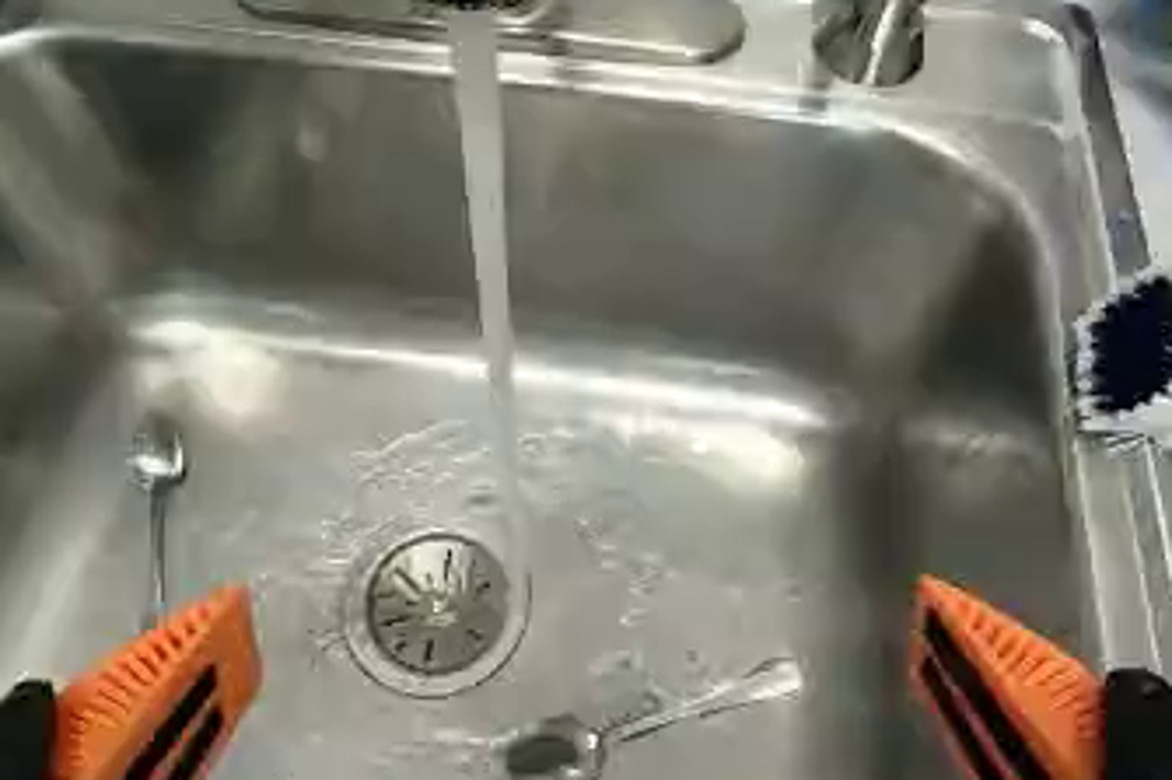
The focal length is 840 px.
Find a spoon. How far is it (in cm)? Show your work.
Position in the image: (558, 760)
Endpoints: (509, 772), (798, 676)
Apparent span = √((798 - 509)² + (772 - 676)²) = 305 px
Actual span ≈ 16.8 cm
Depth = focal length × actual span / apparent span = 840 × 16.8 / 305 = 46.3 cm
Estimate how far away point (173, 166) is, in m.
0.463
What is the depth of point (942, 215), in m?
0.398
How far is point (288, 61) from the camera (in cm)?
40.9
